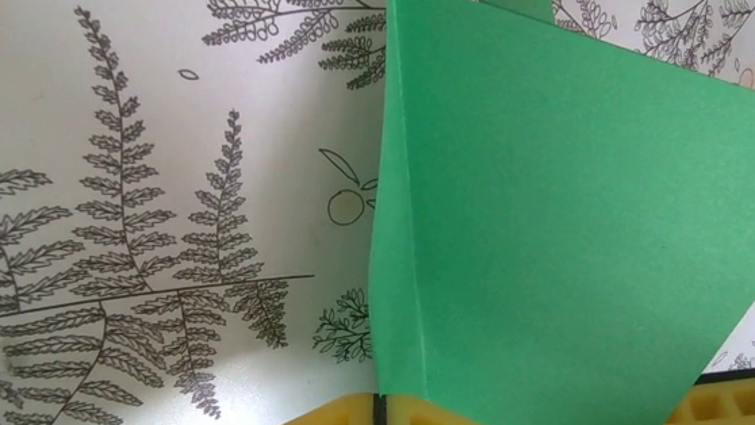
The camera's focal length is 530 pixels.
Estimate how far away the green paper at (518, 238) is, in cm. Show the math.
Physical size ≈ 7.1 cm
Endpoints: (378, 191), (742, 313)
Apparent size = √((742 − 378)² + (313 − 191)²) = 384 px
Depth = focal length × physical size / apparent size = 530 × 7.1 / 384 = 9.8 cm
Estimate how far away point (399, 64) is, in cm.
10.2
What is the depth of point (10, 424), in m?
0.09
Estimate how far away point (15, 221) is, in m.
0.08
